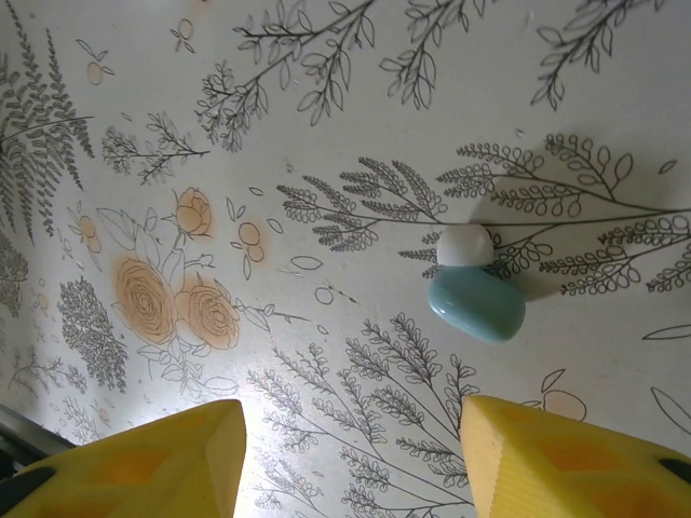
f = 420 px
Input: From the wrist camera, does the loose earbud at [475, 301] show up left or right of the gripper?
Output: right
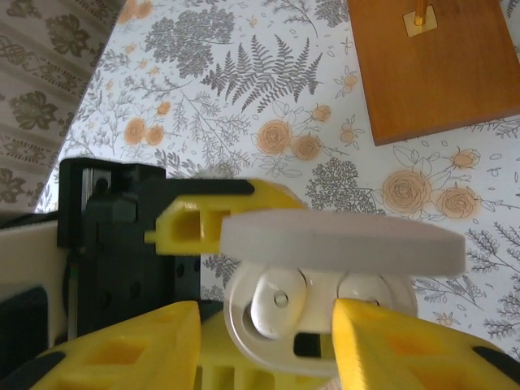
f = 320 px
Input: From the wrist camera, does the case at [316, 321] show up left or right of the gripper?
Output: right
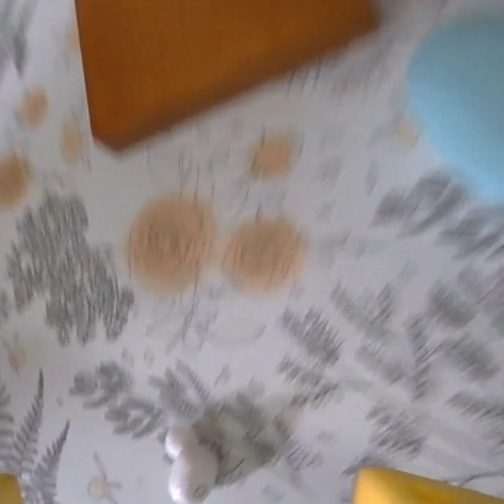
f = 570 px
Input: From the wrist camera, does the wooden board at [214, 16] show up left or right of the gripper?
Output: right
